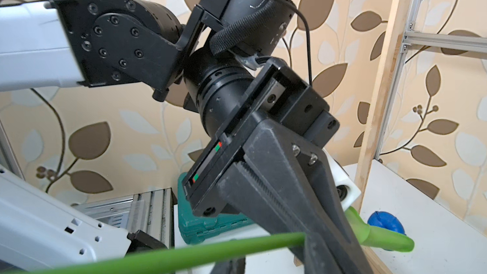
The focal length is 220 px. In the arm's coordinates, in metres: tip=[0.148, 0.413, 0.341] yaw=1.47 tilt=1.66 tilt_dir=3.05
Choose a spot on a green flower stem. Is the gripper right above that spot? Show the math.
Green flower stem: at (121, 265)
Where the gripper would land: (272, 251)
Error right in the image: about -0.034 m
Error up in the image: about -0.037 m
Image right, in the arm's axes = (cos(yaw), sin(yaw)) = (cos(1.47), sin(1.47)) = (0.101, 0.995)
Image up, in the arm's axes = (-sin(yaw), cos(yaw)) = (-0.995, 0.101)
Move = error right * image right + error up * image up = -0.034 * (0.101, 0.995) + (-0.037) * (-0.995, 0.101) = (0.033, -0.038) m
New position = tip + move = (0.148, 0.413) + (0.033, -0.038) = (0.181, 0.375) m
Length of the move = sqrt(0.033^2 + (-0.038)^2) = 0.050 m
Lined up (within 0.02 m)? 0.050 >= 0.02, so no
